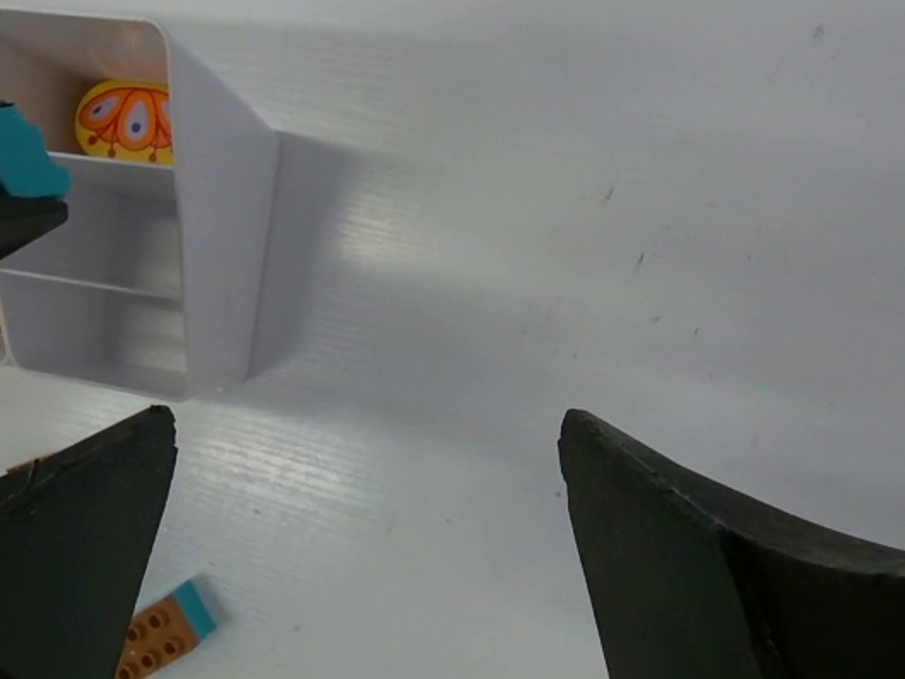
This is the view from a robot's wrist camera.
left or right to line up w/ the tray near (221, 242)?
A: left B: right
A: left
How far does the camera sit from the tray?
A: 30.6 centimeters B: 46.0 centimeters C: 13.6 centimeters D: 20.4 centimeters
A: 30.6 centimeters
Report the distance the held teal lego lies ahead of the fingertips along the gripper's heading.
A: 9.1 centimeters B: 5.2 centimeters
A: 9.1 centimeters
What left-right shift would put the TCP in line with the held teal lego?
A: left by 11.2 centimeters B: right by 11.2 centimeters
A: left by 11.2 centimeters
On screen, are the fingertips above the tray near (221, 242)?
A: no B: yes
A: no
